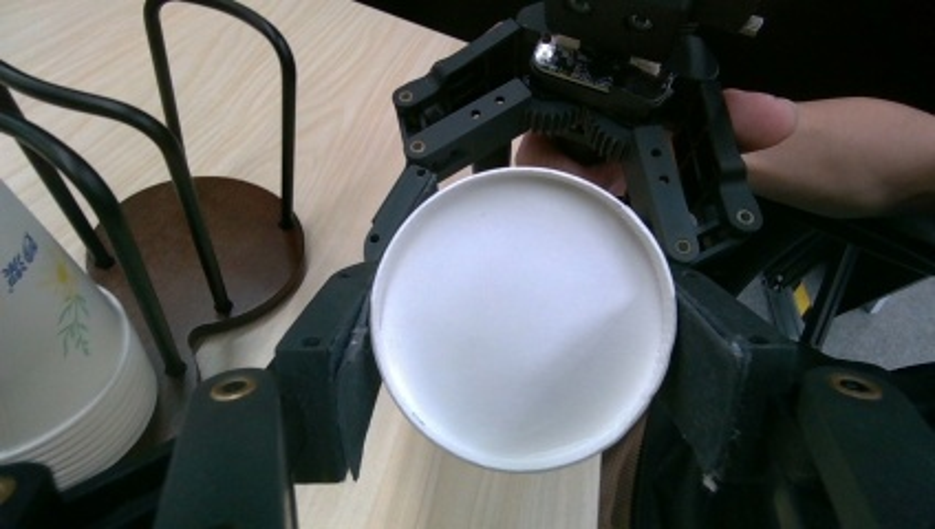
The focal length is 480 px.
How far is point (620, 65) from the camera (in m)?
0.165
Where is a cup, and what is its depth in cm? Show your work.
Position in the image: (523, 294)
Edges: (386, 251), (658, 387)
Size in the image = √((658 - 386)² + (387 - 251)²) = 304 px
Physical size ≈ 5.3 cm
Depth = focal length · physical size / size in the image = 480 · 5.3 / 304 = 8.4 cm
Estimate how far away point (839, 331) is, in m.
1.386
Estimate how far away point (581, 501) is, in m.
0.238
